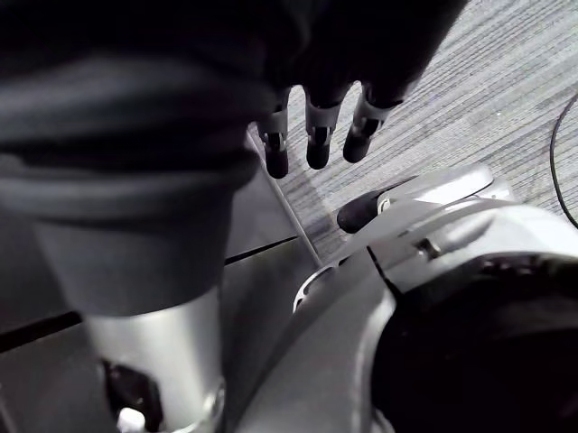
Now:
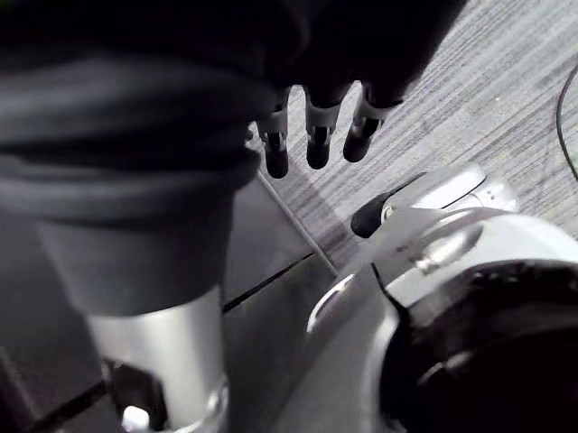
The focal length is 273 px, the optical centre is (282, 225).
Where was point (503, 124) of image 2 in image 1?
[500, 140]
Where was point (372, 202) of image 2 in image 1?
[361, 198]
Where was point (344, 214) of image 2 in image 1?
[332, 206]
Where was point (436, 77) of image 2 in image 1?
[444, 82]
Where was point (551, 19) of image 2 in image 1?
[562, 43]
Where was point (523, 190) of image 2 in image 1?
hidden
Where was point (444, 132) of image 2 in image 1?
[443, 138]
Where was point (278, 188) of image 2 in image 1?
hidden
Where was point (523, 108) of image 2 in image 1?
[521, 126]
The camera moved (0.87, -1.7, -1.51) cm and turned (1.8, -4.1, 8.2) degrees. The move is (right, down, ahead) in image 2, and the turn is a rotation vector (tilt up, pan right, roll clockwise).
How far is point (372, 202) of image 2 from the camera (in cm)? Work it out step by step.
Same point in image 1: (361, 198)
Lens distortion: small
Without the rotation = (361, 198) rotated by (-1.8, 4.1, -8.2) degrees = (378, 193)
Parallax in y = 193 − 202 = -9 px, too small to triangulate
Estimated depth ≈ 57.5 cm
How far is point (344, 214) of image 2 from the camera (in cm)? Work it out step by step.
Same point in image 1: (332, 206)
Lens distortion: small
Without the rotation = (332, 206) rotated by (-1.8, 4.1, -8.2) degrees = (350, 206)
Parallax in y = 206 − 214 = -8 px, too small to triangulate
Estimated depth ≈ 61.0 cm
